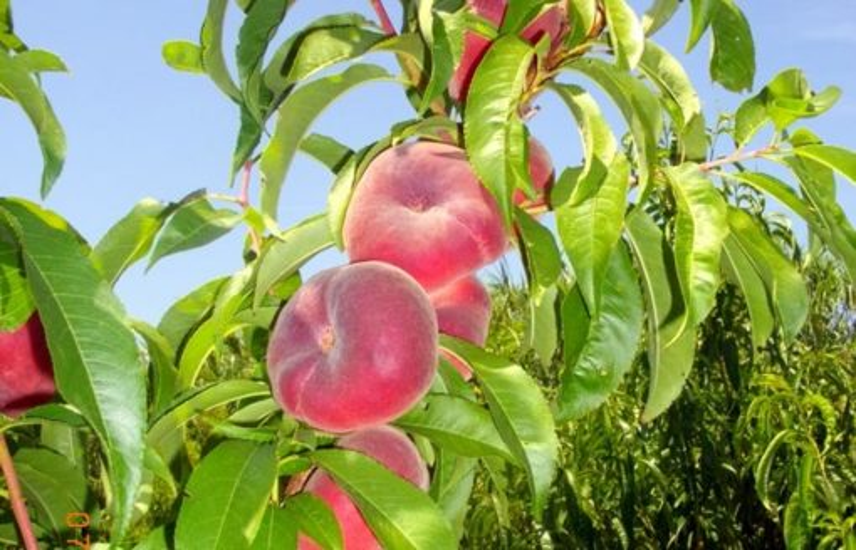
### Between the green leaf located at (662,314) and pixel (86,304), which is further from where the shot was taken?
green leaf located at (662,314)

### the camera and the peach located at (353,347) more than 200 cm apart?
nope

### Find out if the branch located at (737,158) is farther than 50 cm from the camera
yep

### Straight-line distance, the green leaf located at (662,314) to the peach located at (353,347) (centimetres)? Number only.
15.1

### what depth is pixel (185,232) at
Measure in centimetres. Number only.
74.4

